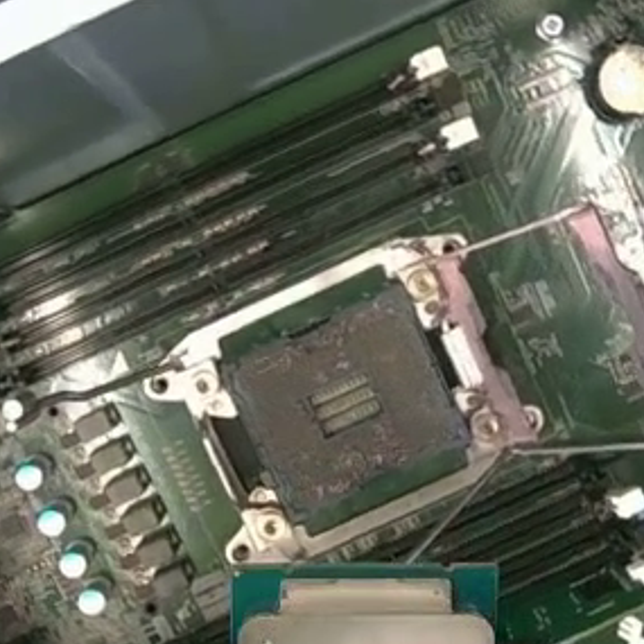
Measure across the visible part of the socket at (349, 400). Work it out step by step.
True span ≈ 8.7 cm
Edge pixels: (210, 462), (483, 342)
Span in pixels = √((483 − 210)² + (462 − 342)²) = 298 px
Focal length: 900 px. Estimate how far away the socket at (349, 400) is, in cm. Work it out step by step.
Distance = focal length × true span / span in pixels = 900 × 8.7 / 298 = 26.3 cm
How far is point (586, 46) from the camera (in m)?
0.260
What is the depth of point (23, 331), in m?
0.259
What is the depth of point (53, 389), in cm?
26.4
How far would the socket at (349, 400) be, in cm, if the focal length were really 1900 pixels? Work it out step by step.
Distance = focal length × true span / span in pixels = 1900 × 8.7 / 298 = 55.5 cm
